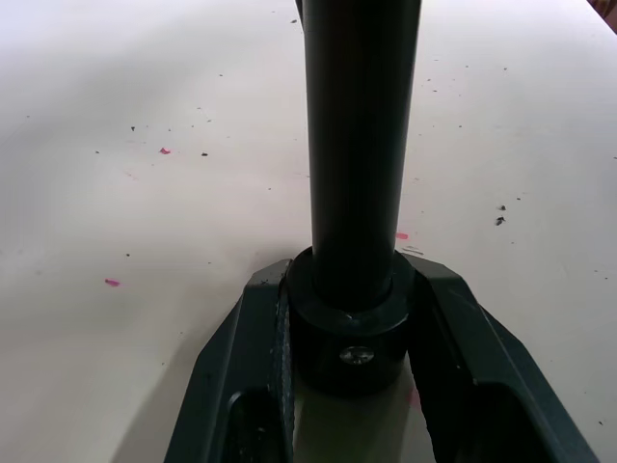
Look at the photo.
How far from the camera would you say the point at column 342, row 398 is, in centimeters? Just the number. 9
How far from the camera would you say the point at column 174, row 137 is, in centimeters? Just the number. 18
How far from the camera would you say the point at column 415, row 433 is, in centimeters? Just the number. 8
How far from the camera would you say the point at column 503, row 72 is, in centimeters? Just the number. 23
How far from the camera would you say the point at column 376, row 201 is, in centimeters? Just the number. 6
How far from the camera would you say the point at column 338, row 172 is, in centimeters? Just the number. 6
